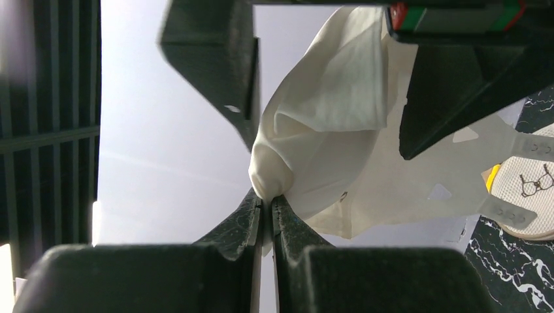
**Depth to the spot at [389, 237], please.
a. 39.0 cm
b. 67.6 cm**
b. 67.6 cm

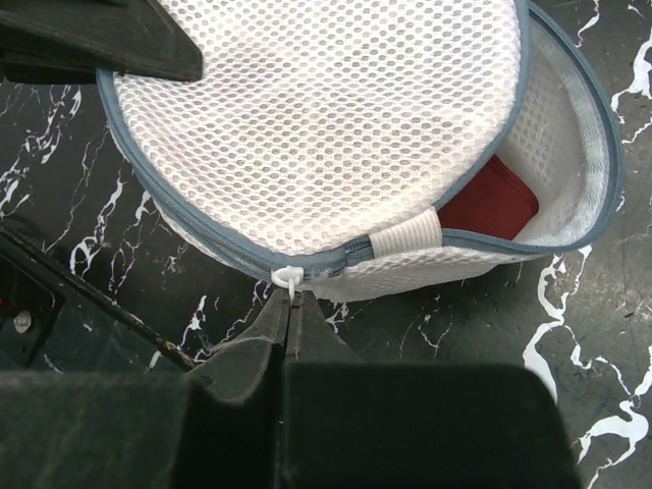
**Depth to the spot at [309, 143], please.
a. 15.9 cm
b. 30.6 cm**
a. 15.9 cm

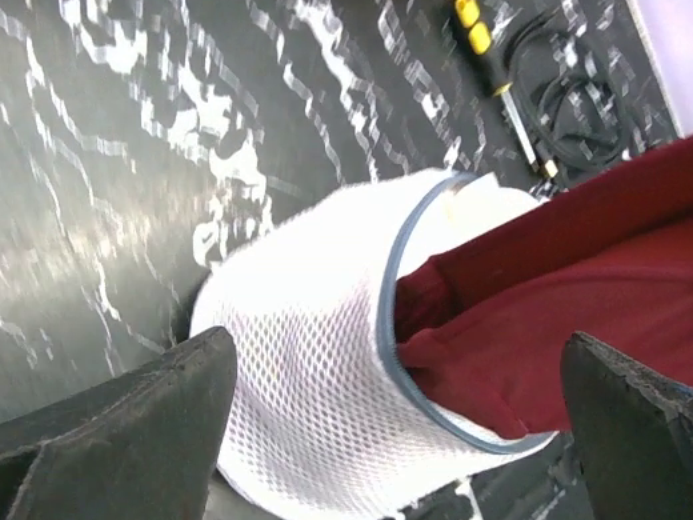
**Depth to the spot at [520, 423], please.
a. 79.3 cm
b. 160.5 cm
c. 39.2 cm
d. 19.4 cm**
d. 19.4 cm

